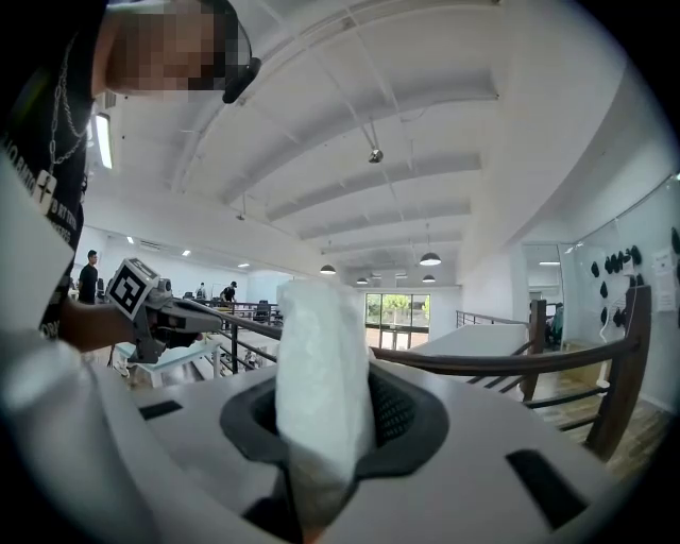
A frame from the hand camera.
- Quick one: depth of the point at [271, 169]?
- about 2.48 metres
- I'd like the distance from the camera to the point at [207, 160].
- about 2.14 metres
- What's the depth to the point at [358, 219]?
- about 4.71 metres
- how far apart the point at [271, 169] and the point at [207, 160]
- about 1.32 metres
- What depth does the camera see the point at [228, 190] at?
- about 3.13 metres
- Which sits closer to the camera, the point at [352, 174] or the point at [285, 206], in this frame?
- the point at [352, 174]
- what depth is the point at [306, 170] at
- about 2.83 metres
